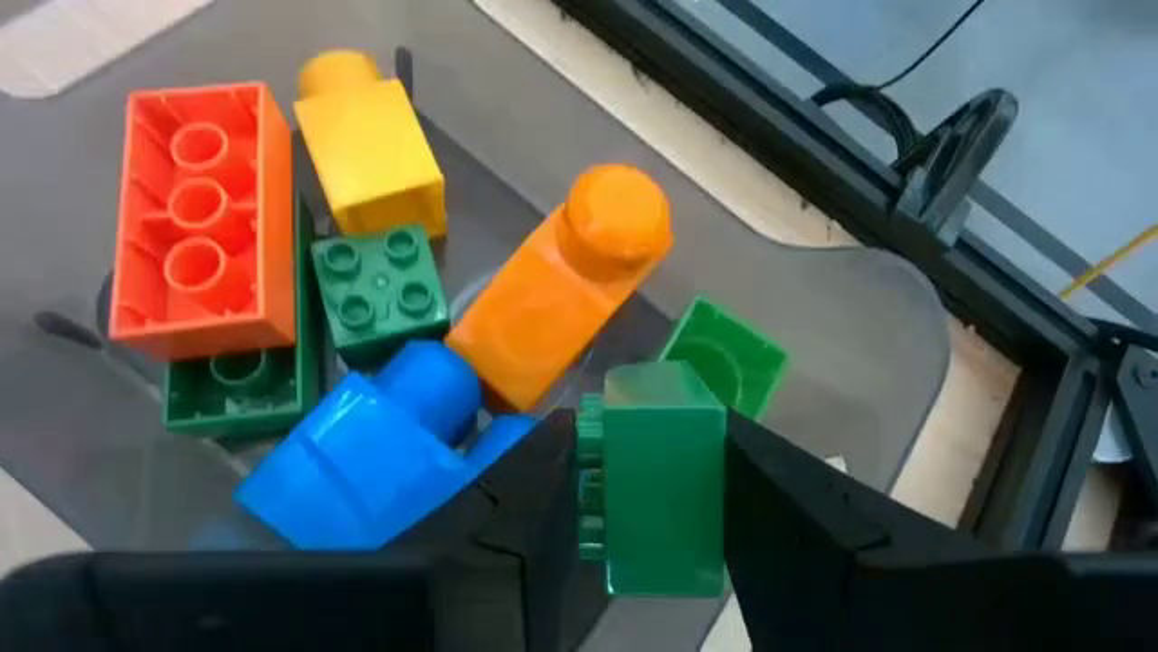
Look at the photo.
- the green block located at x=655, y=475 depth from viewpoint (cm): 9.1
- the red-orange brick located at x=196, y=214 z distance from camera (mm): 138
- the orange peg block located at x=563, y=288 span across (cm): 3.1
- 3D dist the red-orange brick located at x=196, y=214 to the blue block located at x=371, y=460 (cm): 7.2
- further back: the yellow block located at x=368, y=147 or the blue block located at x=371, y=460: yellow block
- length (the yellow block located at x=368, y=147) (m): 0.057
